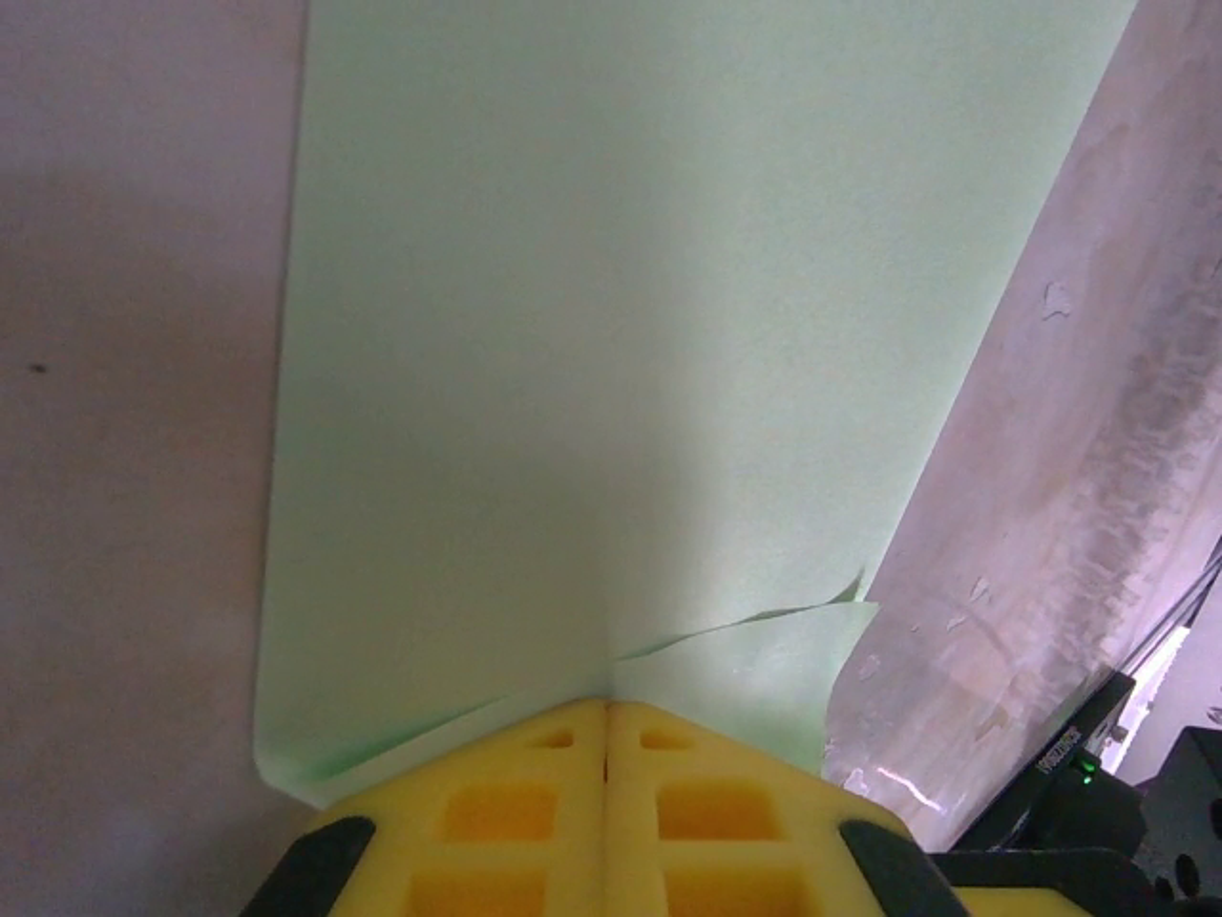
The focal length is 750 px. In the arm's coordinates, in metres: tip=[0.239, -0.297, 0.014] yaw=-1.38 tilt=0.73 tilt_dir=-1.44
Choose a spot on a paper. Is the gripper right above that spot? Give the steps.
Paper: at (646, 272)
Spot straight below the gripper: (596, 731)
Offset right in the picture ≈ 0.005 m
Offset up in the picture ≈ 0.057 m
Picture right, in the arm's axes = (cos(yaw), sin(yaw)) = (cos(-1.38), sin(-1.38)) = (0.190, -0.982)
Picture up, in the arm's axes = (-sin(yaw), cos(yaw)) = (0.982, 0.190)
Move = offset right · picture right + offset up · picture up = 0.005 · (0.190, -0.982) + 0.057 · (0.982, 0.190) = (0.057, 0.006) m
New position = tip + move = (0.239, -0.297) + (0.057, 0.006) = (0.296, -0.291) m
Length of the move = √(0.057² + 0.006²) = 0.057 m
Lined up (within 0.02 m)? 0.057 ≥ 0.02, so no
